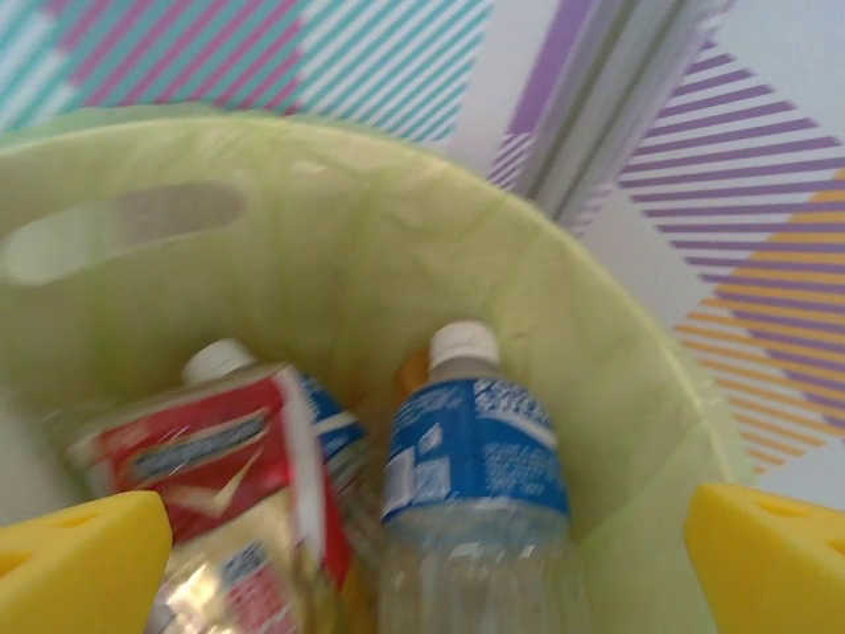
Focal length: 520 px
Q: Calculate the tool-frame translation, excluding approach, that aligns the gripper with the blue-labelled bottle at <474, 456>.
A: The sideways and vertical offset from the gripper's axis to the blue-labelled bottle at <474, 456> is 1.8 centimetres right and 4.5 centimetres down.
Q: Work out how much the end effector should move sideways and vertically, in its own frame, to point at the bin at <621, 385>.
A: The sideways and vertical offset from the gripper's axis to the bin at <621, 385> is 7.1 centimetres right and 3.1 centimetres down.
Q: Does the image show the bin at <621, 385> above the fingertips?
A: Yes.
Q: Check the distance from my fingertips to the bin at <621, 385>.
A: The fingertips are 11.8 centimetres from the bin at <621, 385>.
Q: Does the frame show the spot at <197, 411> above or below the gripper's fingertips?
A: The spot at <197, 411> appears above the gripper's fingertips in the frame.
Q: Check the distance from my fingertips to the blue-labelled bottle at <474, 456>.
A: The fingertips are 8.3 centimetres from the blue-labelled bottle at <474, 456>.
